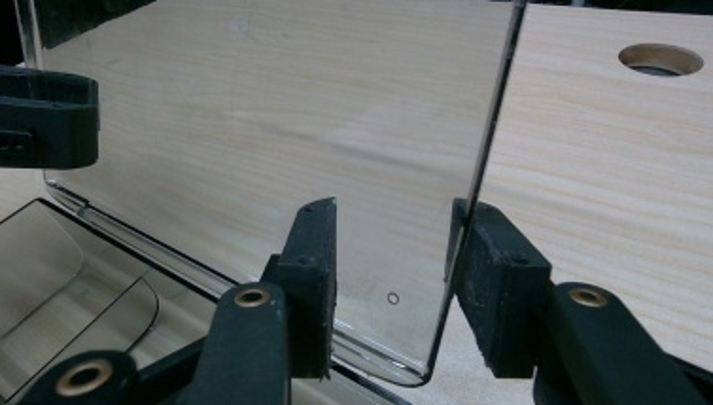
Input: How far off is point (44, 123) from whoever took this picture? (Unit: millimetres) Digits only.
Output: 137
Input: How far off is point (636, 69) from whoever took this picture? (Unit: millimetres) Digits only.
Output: 293
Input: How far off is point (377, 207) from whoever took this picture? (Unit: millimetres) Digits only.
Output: 91
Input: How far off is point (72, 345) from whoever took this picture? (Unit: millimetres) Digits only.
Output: 174
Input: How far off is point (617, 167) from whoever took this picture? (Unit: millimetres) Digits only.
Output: 210
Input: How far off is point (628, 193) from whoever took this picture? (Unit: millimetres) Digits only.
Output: 197
